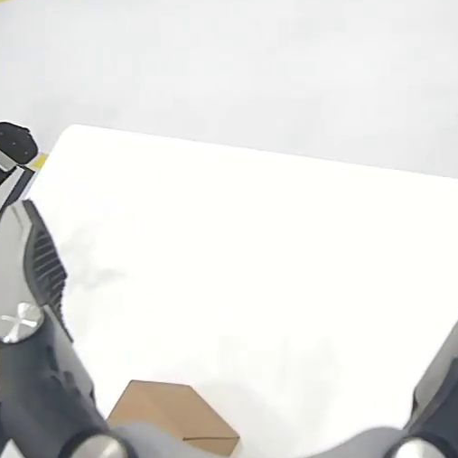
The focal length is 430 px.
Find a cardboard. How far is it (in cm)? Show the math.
Position in the image: (172, 408)
Endpoints: (119, 398), (231, 427)
Size in pixels = sqrt((231 - 119)**2 + (427 - 398)**2) = 116 px
True size ~ 10.8 cm
Depth = focal length * true size / size in pixels = 430 * 10.8 / 116 = 40.0 cm
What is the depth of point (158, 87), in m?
1.951
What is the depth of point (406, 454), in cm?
5.8
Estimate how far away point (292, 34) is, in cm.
169.1
